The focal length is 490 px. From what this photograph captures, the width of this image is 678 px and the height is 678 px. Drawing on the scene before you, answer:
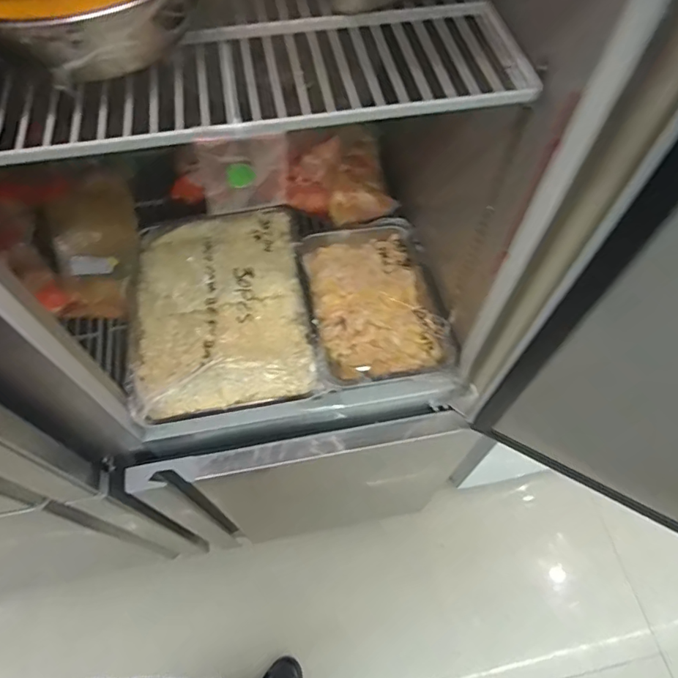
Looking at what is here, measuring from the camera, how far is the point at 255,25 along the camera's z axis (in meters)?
0.451

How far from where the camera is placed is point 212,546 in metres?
1.379

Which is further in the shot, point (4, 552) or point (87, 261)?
point (4, 552)

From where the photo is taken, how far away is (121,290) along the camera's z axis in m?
0.797

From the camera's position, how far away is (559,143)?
0.414 metres

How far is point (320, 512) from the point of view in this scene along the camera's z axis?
1.511m

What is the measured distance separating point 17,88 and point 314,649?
1.458 metres

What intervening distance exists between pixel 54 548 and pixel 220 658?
21.41 inches

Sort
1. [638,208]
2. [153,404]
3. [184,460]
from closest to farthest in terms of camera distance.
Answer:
[638,208] < [153,404] < [184,460]

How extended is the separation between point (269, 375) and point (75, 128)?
41.3cm

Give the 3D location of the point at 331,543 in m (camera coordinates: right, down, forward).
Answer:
(-0.022, 0.598, 1.442)

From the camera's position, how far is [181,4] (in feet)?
1.332

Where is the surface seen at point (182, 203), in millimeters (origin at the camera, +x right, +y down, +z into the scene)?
(-300, -260, 946)

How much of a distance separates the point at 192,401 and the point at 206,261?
0.765 ft

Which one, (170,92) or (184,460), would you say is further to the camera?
(184,460)

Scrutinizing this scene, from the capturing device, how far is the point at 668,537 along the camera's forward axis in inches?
56.99

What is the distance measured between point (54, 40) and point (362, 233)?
1.909 feet

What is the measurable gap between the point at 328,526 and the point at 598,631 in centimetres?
80.2

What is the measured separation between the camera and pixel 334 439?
2.664 feet

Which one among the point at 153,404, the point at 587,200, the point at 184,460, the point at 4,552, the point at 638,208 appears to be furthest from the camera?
the point at 4,552

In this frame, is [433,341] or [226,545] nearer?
[433,341]

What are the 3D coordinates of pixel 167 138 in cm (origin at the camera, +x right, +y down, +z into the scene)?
(-13.3, -15.6, 38.4)

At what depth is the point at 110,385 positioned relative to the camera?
2.391 ft
